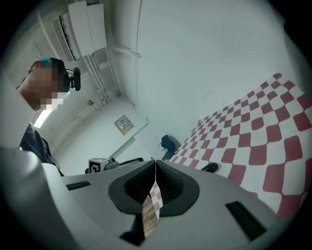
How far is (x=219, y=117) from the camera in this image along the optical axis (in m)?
0.54

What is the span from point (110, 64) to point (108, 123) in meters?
1.73

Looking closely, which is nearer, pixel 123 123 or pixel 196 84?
pixel 196 84

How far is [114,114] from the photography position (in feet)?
7.61

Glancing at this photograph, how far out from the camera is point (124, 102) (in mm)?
2501

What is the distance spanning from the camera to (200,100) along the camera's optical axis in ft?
2.42

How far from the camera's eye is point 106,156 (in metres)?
1.94

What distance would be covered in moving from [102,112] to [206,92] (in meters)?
2.90

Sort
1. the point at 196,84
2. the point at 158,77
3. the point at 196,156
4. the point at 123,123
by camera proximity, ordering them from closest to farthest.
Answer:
the point at 196,156 < the point at 196,84 < the point at 158,77 < the point at 123,123

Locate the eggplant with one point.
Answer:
[210,167]

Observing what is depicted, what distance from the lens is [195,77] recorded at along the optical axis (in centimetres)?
60.0

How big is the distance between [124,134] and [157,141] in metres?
1.08

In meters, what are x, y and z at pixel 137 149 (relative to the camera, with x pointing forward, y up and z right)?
(2.253, -0.807, -0.594)

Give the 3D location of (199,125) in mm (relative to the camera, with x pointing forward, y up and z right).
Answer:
(831, -4, 525)

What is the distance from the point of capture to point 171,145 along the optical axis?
1866 mm

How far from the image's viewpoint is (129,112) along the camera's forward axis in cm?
246.3

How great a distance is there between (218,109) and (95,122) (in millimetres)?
3094
